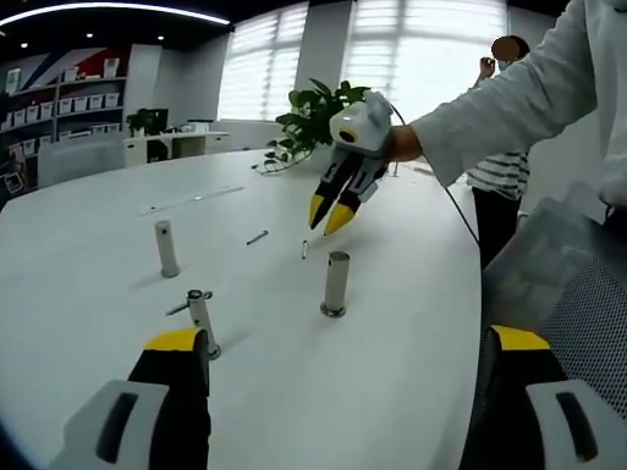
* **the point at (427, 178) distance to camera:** 3.7 ft
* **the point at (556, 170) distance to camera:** 4.6 ft
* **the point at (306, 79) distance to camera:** 8.8 ft
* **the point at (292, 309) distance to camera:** 0.8 ft
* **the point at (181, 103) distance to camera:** 14.3 ft
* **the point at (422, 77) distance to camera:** 6.6 ft
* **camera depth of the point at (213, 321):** 0.7 ft
